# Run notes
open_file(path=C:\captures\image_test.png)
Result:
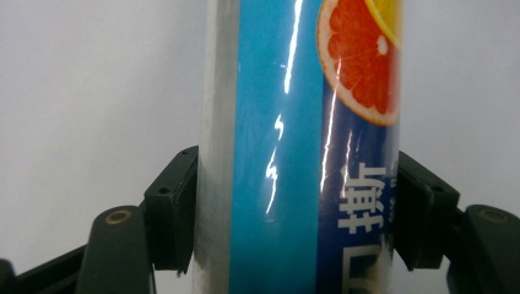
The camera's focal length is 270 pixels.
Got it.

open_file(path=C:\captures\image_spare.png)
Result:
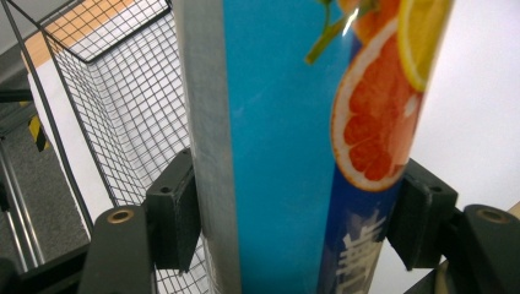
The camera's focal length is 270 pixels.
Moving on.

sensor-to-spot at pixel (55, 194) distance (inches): 41.4
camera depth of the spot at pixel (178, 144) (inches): 12.2
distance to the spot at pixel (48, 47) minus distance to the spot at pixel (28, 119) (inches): -34.2
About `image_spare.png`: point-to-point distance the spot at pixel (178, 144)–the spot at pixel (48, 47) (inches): 7.4
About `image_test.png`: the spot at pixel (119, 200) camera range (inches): 5.7
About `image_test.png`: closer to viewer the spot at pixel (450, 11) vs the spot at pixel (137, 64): spot at pixel (450, 11)
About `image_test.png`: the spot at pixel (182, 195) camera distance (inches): 2.8
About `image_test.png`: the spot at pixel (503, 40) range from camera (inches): 4.9
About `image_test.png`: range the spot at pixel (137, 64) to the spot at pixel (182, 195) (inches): 4.5
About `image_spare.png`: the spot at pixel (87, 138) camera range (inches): 9.8
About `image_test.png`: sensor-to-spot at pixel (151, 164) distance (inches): 5.7
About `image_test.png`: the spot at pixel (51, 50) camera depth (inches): 6.4
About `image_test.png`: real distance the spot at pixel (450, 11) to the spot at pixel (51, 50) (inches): 8.9
